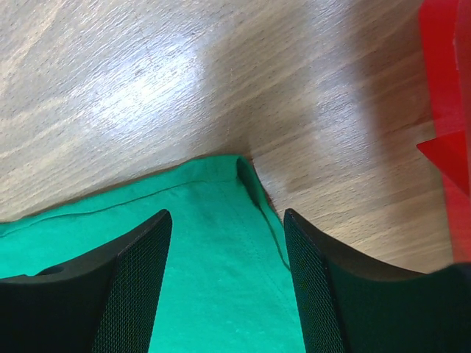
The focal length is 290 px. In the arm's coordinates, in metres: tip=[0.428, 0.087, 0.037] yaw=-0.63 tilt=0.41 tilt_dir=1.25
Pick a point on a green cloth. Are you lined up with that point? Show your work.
Green cloth: pixel (228, 301)
Going straight down, the gripper lands at: (231, 195)
Offset right in the picture: about -0.004 m
Offset up in the picture: about -0.095 m
Picture right, in the arm's axes = (cos(yaw), sin(yaw)) = (cos(-0.63), sin(-0.63)) = (0.808, -0.589)
Picture up, in the arm's axes = (-sin(yaw), cos(yaw)) = (0.589, 0.808)
Move = offset right * picture right + offset up * picture up = -0.004 * (0.808, -0.589) + (-0.095) * (0.589, 0.808) = (-0.059, -0.074) m
New position = tip + move = (0.428, 0.087) + (-0.059, -0.074) = (0.369, 0.013) m
Length of the move = sqrt((-0.059)^2 + (-0.074)^2) = 0.095 m
Lined up (within 0.02 m)? 0.095 >= 0.02, so no
